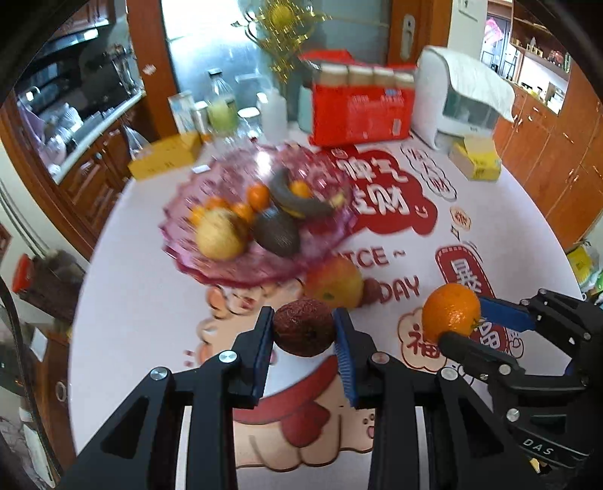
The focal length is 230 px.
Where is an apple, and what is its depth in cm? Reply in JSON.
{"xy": [334, 283], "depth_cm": 24.5}
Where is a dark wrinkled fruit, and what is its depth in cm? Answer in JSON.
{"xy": [303, 327], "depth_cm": 10.5}
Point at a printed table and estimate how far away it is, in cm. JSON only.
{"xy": [143, 302], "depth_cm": 29.1}
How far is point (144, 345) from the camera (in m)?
0.254
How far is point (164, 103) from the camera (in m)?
0.465
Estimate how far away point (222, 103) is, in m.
0.440
